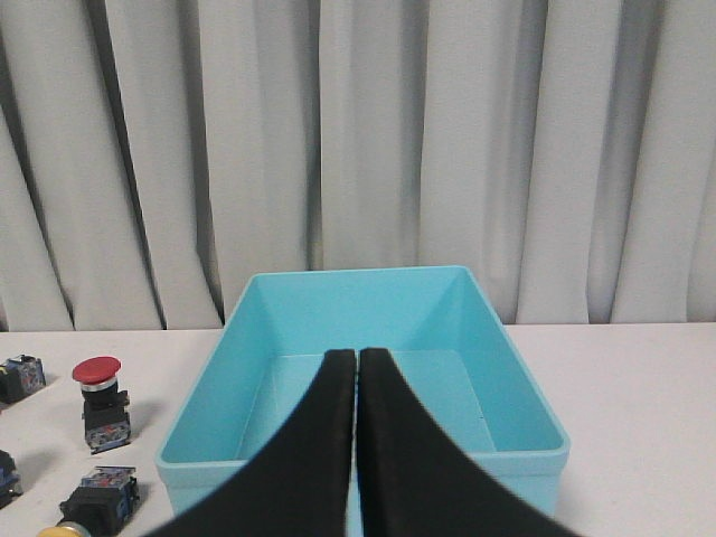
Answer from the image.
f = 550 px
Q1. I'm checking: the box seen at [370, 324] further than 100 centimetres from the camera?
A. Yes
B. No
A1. B

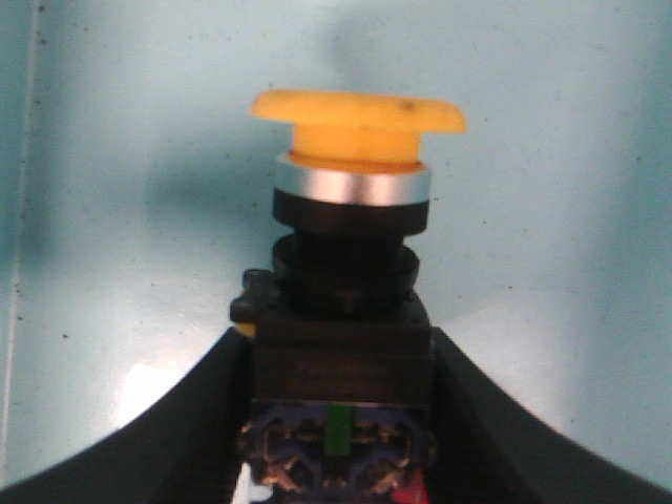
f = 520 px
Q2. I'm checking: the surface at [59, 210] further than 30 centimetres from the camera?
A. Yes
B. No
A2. B

